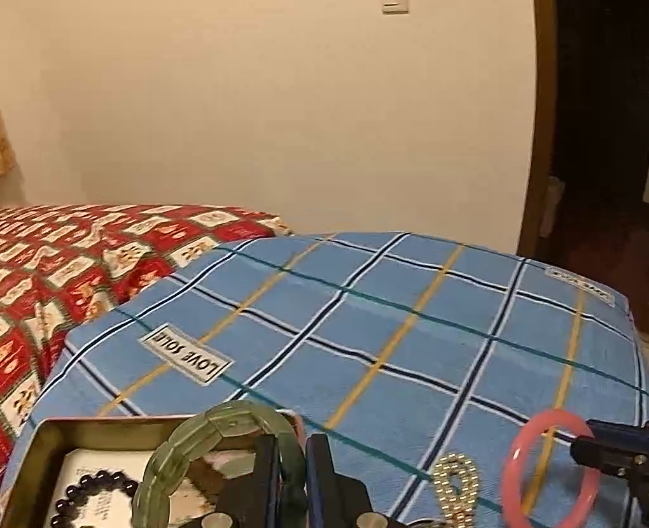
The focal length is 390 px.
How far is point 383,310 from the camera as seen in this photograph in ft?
1.248

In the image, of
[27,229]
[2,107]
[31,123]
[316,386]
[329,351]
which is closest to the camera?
[316,386]

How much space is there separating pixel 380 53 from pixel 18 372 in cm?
128.4

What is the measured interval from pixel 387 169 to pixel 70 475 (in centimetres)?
131.0

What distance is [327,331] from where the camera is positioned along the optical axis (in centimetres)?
36.3

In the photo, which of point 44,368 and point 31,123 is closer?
point 44,368

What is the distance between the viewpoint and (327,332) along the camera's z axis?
36.1cm

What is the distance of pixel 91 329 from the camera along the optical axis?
355 mm

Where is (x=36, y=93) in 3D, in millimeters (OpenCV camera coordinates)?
(-1656, -1154, 1736)

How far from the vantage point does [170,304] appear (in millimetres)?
403

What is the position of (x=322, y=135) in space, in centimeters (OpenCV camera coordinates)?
(-0.1, -47.5, 139.4)

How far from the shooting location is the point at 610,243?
180.3 cm

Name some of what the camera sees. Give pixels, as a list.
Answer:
- green bracelet (183,467)

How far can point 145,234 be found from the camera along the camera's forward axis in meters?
0.605

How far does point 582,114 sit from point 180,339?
84.57 inches

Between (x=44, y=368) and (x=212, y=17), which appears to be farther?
(x=212, y=17)

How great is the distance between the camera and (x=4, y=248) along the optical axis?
0.735 m

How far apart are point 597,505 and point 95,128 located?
7.843 feet
